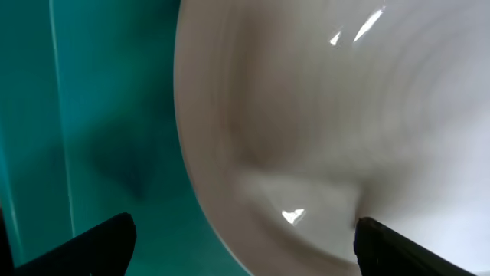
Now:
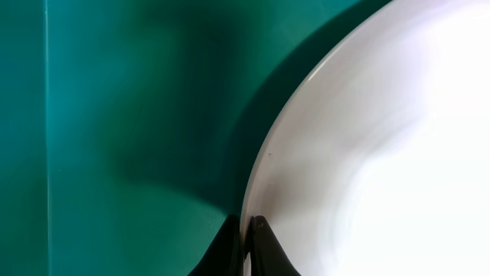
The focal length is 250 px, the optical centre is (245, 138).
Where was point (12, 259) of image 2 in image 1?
[40, 201]
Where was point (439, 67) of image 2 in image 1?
out of view
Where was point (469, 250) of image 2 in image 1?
out of view
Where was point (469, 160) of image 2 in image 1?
out of view
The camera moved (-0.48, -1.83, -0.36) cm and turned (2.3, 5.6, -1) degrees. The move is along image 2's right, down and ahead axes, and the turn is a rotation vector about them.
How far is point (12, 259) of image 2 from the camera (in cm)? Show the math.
Same point in image 1: (40, 201)
Lens distortion: small
Without the rotation = (40, 201) rotated by (-2.3, -5.6, 1) degrees = (-9, 214)
Parallax in y = 214 − 259 = -45 px
Pixels from centre = 214 − 138 = 76 px
Depth = (focal length × move down − pixels from centre × move ahead) ÷ parallax = (250 × (-1.83) − 76 × (-0.36)) ÷ (-45) = (-457.5 − (-27.36)) ÷ (-45) = -430.14 ÷ (-45) = 9.6 cm
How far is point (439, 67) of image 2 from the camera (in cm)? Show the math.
Same point in image 1: out of view, so can't triangulate
Depth by eye ≈ 8.0 cm
